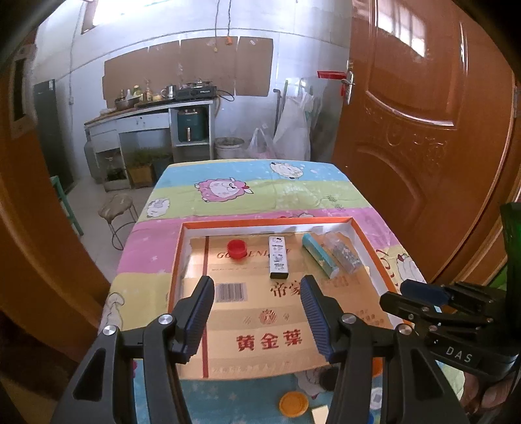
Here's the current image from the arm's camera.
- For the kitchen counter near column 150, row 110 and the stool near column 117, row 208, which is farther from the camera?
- the kitchen counter
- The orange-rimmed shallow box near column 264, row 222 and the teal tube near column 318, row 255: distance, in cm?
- 10.2 centimetres
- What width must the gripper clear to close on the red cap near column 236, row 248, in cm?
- 3.1 centimetres
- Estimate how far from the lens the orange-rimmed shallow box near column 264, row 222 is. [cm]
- 32.7 centimetres
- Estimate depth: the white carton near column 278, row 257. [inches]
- 11.3 inches
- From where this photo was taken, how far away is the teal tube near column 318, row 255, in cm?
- 29.1 centimetres
